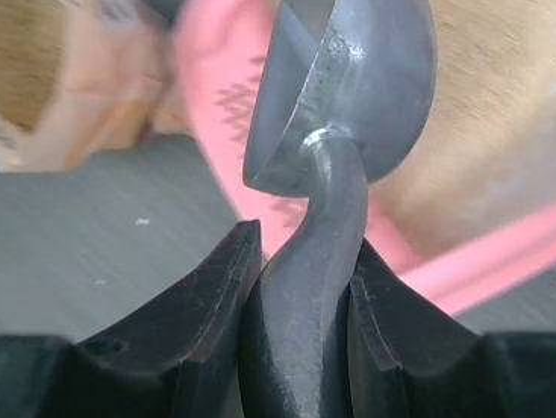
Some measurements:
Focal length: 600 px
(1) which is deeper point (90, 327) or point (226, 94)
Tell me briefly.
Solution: The more distant is point (90, 327).
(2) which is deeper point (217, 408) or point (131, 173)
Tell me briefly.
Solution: The more distant is point (131, 173).
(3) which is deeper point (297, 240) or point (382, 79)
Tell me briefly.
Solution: The more distant is point (382, 79).
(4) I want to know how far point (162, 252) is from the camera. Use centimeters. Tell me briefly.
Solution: Looks like 49.9 centimeters.
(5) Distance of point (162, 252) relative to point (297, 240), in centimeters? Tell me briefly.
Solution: It comes to 39.0 centimeters.
